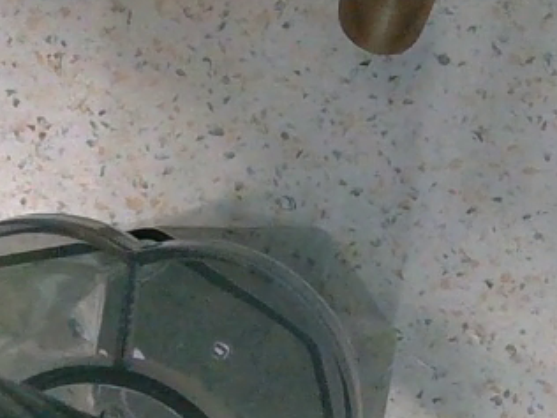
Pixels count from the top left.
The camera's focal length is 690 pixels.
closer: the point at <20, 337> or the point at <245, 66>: point at <20, 337>
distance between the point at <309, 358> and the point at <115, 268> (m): 0.033
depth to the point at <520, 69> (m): 0.195
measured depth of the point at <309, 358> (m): 0.107
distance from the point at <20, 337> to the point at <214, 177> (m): 0.108
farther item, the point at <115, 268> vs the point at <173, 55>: point at <173, 55>
